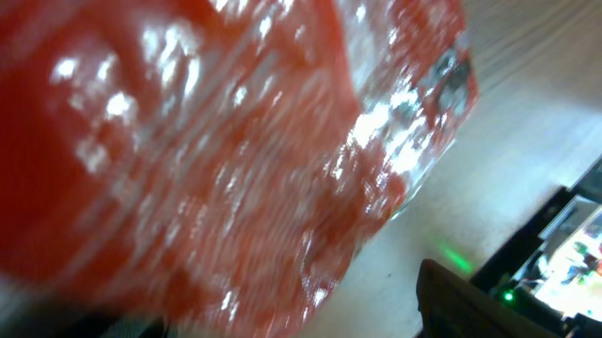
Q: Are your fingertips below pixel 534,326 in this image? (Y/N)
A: N.
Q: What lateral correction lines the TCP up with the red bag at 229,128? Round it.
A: Left: 2 centimetres.
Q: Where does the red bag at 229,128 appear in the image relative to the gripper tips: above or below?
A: Above.
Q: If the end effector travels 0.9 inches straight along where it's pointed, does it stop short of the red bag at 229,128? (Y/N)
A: N.
